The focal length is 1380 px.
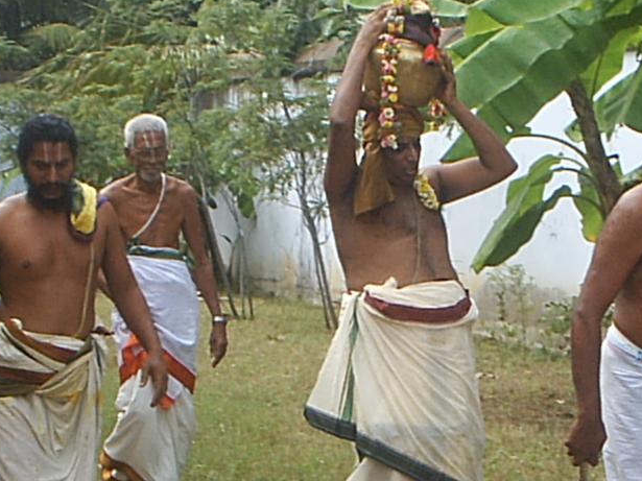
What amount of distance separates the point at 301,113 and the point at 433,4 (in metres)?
6.06

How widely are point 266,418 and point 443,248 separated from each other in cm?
504

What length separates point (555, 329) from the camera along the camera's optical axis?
11.6m

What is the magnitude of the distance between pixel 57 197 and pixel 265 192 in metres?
10.7

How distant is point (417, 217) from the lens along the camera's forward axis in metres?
4.63

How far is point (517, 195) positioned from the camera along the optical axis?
9.68 meters

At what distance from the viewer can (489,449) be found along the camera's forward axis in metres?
8.45

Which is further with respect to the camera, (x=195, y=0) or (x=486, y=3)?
(x=195, y=0)

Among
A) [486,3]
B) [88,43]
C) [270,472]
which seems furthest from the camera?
[88,43]

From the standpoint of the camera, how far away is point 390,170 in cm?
457

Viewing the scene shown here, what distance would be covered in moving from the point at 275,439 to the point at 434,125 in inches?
172

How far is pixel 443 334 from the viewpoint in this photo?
4437 mm

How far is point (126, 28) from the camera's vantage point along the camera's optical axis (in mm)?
17533

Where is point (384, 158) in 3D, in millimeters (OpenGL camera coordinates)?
(210, 272, -4552)

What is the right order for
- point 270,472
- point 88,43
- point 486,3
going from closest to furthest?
point 486,3
point 270,472
point 88,43

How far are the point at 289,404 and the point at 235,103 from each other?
594 cm

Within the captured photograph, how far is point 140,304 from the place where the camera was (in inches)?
215

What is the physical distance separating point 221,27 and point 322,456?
21.8 ft

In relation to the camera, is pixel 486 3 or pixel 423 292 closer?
pixel 423 292

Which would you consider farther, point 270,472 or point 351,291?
point 270,472

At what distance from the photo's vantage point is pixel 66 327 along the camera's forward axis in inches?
201

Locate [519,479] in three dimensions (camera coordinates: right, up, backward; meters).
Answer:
(1.10, -1.32, -7.61)

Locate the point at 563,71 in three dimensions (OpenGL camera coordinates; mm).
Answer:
(1207, 843, -6851)
